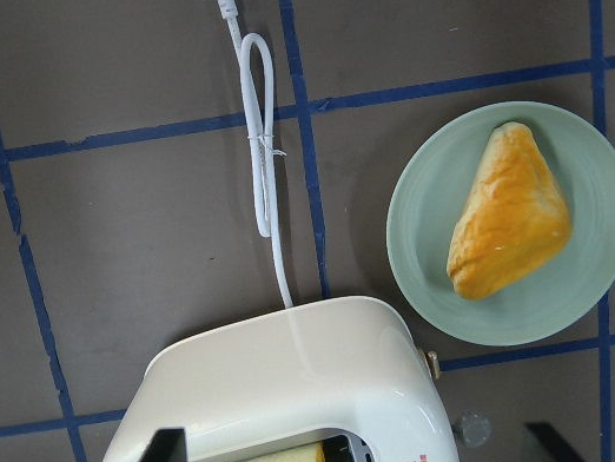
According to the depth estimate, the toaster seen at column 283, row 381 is 35 centimeters from the camera.
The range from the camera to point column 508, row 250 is 42 centimeters.
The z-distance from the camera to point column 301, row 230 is 46 centimeters.
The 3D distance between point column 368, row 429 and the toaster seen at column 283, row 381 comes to 6 centimeters.
